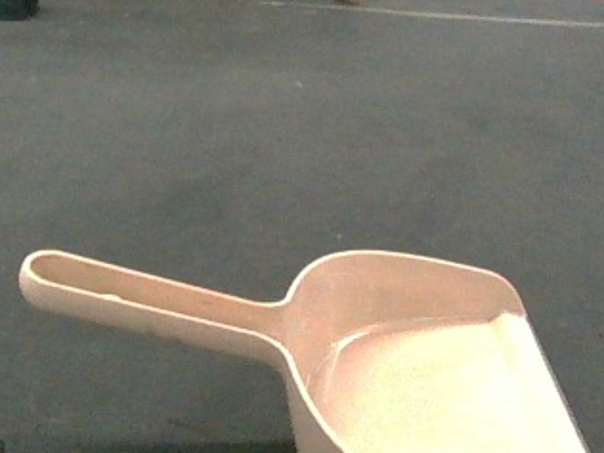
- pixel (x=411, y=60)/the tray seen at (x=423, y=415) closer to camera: The tray seen at (x=423, y=415).
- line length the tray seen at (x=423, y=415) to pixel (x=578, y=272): 22.8 cm.
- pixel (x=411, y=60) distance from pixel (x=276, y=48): 20.6 cm.
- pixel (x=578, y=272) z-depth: 57.6 cm.
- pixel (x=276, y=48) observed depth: 119.0 cm.
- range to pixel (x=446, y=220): 65.6 cm.
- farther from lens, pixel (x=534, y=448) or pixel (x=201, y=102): Pixel (x=201, y=102).
